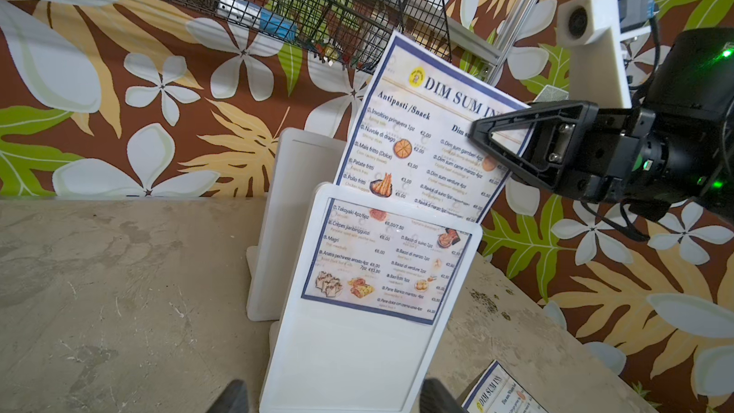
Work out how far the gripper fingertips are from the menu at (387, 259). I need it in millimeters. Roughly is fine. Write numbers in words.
One hundred eighty-three millimetres
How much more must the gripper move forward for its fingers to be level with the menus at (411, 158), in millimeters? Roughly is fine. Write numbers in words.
One hundred eighty-five millimetres
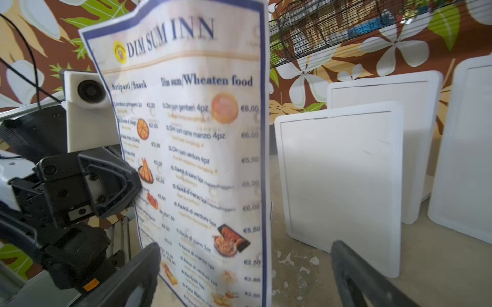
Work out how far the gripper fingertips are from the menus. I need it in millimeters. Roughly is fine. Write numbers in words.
Ninety-five millimetres
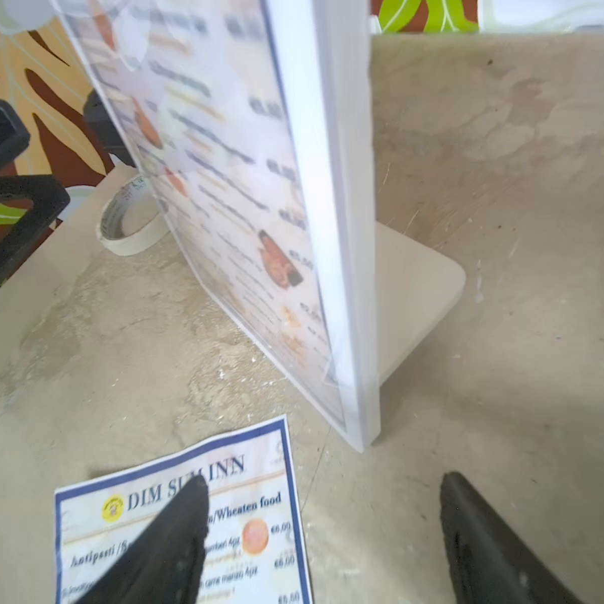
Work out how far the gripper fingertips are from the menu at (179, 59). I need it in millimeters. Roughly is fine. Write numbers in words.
One hundred fourteen millimetres
